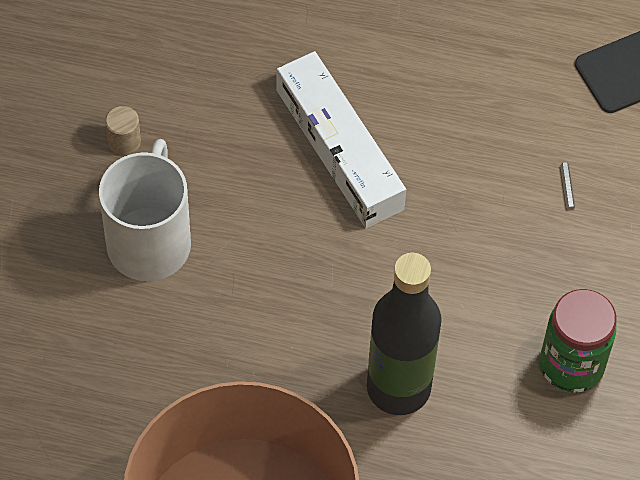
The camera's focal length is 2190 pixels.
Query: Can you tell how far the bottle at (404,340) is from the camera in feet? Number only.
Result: 6.2
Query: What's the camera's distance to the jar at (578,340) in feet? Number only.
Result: 6.4
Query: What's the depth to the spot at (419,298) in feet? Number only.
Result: 6.0
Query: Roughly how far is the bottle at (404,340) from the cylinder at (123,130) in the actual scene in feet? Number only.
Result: 1.3
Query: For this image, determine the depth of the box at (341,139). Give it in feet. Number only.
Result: 6.9
